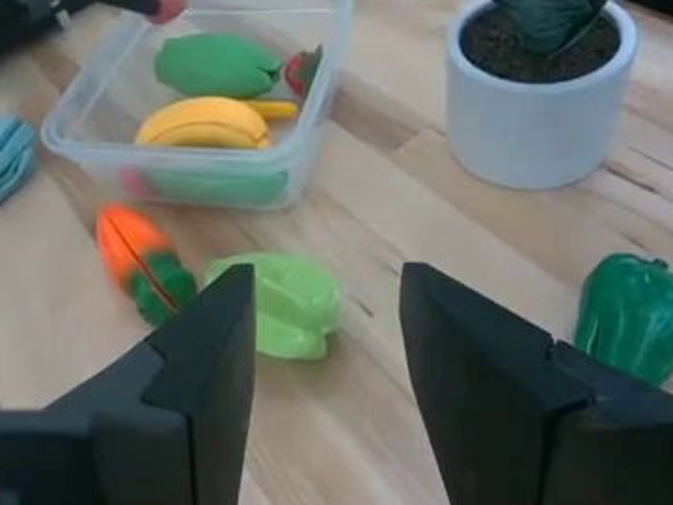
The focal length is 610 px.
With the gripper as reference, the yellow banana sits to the left.
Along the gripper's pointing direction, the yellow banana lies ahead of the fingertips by 28.7 cm.
